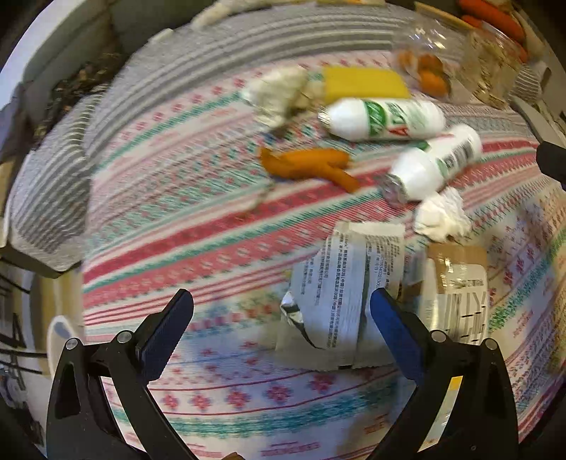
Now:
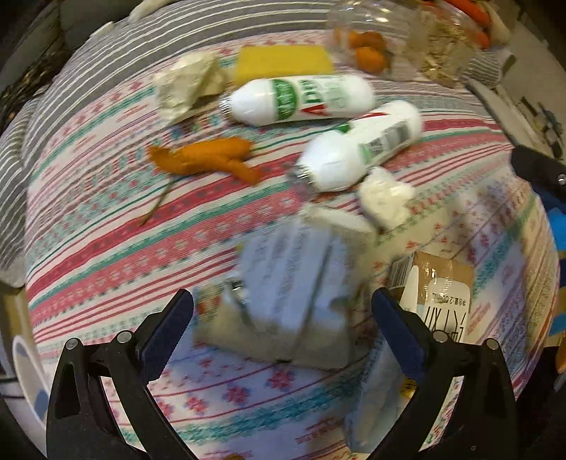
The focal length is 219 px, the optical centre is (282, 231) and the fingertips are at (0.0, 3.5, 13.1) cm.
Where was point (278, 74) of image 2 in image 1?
[363, 95]
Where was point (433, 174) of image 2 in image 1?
[490, 192]
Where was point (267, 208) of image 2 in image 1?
[363, 213]
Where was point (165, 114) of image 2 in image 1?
[262, 120]
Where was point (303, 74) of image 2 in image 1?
[384, 96]
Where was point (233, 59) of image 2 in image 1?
[315, 75]
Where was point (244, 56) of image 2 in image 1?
[330, 74]
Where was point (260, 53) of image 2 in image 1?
[344, 74]
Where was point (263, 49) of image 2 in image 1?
[343, 69]
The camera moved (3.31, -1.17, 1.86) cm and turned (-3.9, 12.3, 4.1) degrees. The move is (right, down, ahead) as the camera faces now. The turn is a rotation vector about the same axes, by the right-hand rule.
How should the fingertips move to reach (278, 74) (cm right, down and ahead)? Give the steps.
Same point in image 1: (363, 95)
Lens distortion: too large to triangulate
Depth by eye ≈ 14.2 cm
Right of the camera ≈ -0.4 cm
Down from the camera ≈ -12.5 cm
From the fingertips = (right, down, depth) - fingertips = (-0.4, -12.5, 14.2) - (0.0, 3.5, 13.1) = (-0.4, -16.0, 1.1) cm
Between the fingers? no
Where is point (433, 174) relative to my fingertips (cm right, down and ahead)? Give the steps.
Same point in image 1: (490, 192)
Lens distortion: too large to triangulate
Depth by eye ≈ 15.2 cm
Right of the camera ≈ 13.1 cm
Down from the camera ≈ -4.9 cm
From the fingertips = (right, down, depth) - fingertips = (13.1, -4.9, 15.2) - (0.0, 3.5, 13.1) = (13.1, -8.4, 2.1) cm
Between the fingers? no
